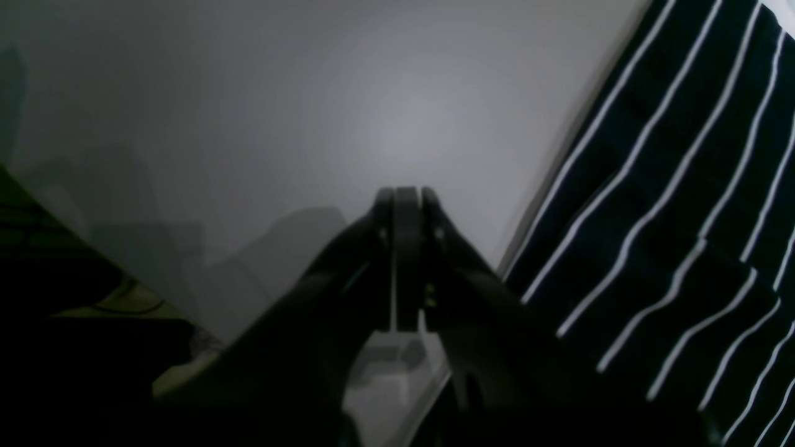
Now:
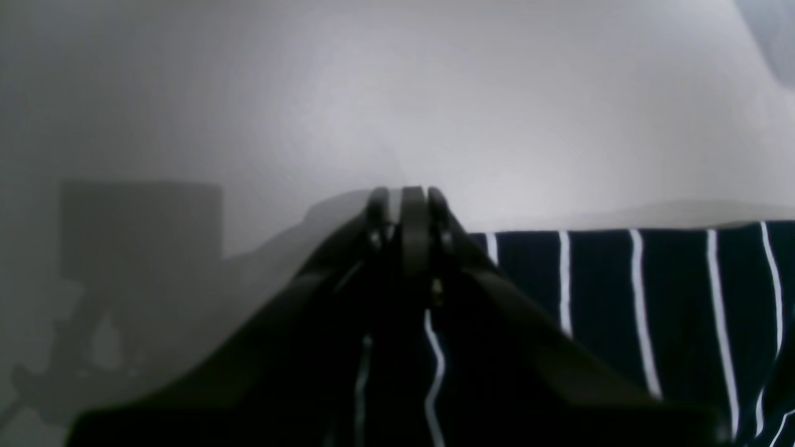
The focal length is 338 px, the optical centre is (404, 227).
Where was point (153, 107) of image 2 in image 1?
[500, 17]
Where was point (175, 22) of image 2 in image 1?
out of view
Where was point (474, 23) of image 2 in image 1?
out of view
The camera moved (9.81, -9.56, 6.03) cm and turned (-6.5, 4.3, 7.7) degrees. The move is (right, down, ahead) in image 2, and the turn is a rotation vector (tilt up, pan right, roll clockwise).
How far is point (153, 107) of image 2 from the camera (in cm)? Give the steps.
Same point in image 1: (500, 17)
Lens distortion: small
Without the rotation = (500, 17) rotated by (6.5, -4.3, -7.7) degrees = (447, -47)
Parallax in x = 447 - 153 = 294 px
Pixels from centre = 447 - 404 = 43 px
Depth = (focal length * move right - pixels from centre * move ahead) / parallax = (338 * 9.81 - 43 * 6.03) / 294 = (3315.78 - 259.29) / 294 = 3056.49 / 294 = 10.4 cm
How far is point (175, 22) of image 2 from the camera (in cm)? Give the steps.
Same point in image 1: out of view, so can't triangulate
Depth by eye ≈ 10.2 cm
